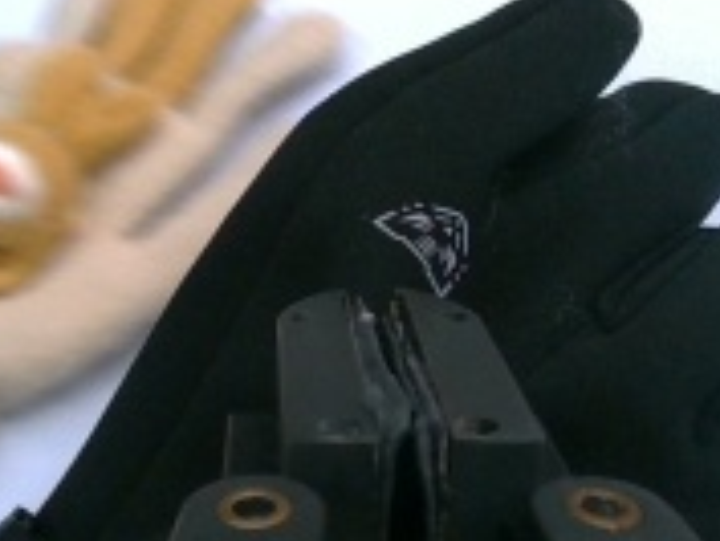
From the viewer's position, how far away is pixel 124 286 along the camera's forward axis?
20.1 cm

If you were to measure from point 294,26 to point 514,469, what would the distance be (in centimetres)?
20.4

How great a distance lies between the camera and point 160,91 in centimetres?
23.5

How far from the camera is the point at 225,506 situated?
7.0 centimetres

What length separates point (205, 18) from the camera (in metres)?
0.258

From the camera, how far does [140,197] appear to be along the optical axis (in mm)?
216

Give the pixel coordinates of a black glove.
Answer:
(514, 136)

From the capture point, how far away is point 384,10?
0.924 ft

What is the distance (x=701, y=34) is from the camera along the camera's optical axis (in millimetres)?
273

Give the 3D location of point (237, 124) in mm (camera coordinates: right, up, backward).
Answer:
(-33, 39, -237)

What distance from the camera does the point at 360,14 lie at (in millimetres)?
280

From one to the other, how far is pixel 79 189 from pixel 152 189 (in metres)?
0.018

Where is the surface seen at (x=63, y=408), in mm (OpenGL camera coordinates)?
(-68, -32, -198)

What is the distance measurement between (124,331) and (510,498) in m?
0.139
